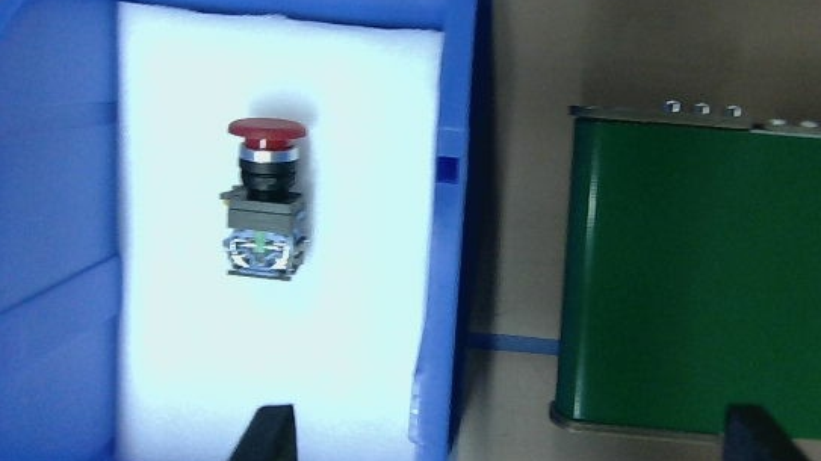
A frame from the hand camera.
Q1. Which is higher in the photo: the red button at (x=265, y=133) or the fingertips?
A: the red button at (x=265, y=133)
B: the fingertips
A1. A

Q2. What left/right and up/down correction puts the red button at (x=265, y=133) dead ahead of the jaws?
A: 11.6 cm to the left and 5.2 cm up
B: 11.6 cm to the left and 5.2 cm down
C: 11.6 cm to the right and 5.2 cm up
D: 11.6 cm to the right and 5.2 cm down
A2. A

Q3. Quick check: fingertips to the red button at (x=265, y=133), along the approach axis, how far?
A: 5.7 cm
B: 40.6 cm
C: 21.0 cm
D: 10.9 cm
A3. C

